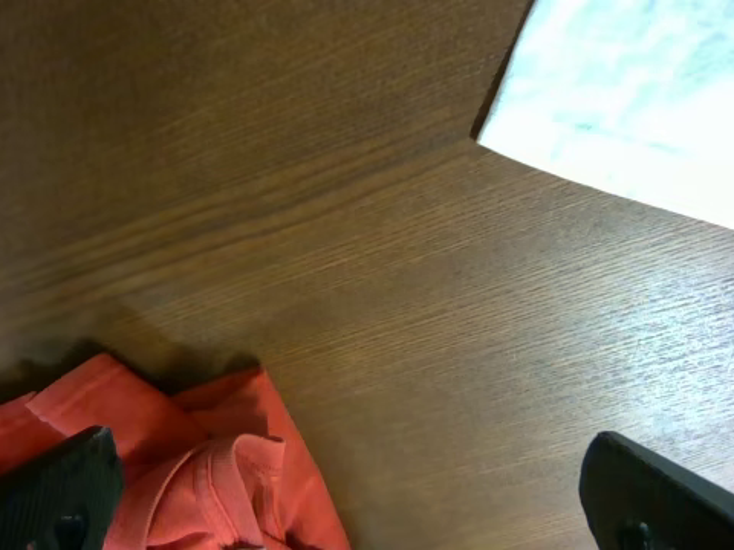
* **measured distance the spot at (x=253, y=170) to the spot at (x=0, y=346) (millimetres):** 191
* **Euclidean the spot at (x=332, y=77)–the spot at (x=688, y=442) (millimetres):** 284
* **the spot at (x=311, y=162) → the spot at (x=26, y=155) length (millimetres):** 151
